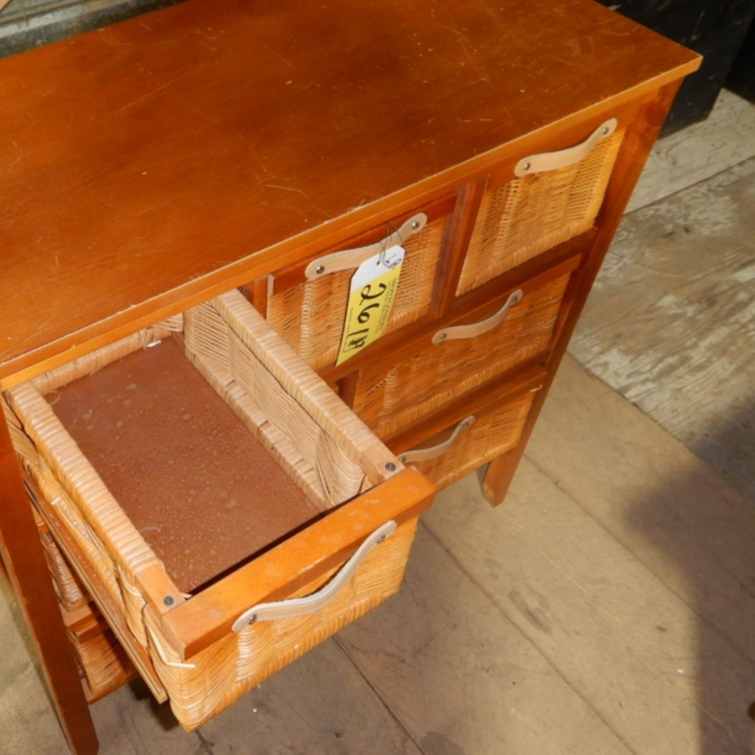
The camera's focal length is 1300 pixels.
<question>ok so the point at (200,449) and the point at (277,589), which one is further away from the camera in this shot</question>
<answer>The point at (200,449).</answer>
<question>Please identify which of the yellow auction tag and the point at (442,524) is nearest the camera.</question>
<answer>The yellow auction tag.</answer>
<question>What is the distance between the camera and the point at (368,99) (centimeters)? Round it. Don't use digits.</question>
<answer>One hundred nineteen centimetres.</answer>
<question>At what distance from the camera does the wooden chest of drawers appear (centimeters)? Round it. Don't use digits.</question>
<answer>One hundred thirteen centimetres.</answer>
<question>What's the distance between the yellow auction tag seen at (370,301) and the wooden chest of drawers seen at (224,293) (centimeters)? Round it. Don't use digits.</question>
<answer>Seventeen centimetres.</answer>
